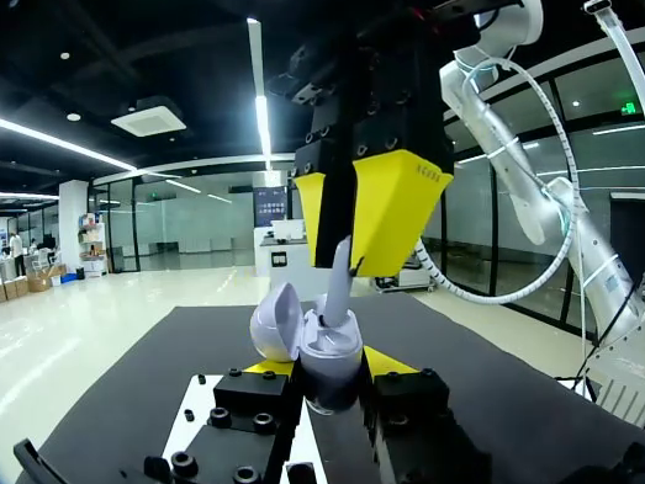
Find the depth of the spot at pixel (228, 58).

2.12 m

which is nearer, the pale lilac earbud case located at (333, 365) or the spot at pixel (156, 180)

the pale lilac earbud case located at (333, 365)

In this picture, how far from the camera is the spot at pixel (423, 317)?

0.54 m

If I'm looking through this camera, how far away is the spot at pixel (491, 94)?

2.09 m

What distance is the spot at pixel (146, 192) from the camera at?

4.65 m

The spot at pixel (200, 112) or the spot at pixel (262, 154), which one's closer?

the spot at pixel (200, 112)

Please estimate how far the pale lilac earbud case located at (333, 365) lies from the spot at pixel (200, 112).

4.03 m

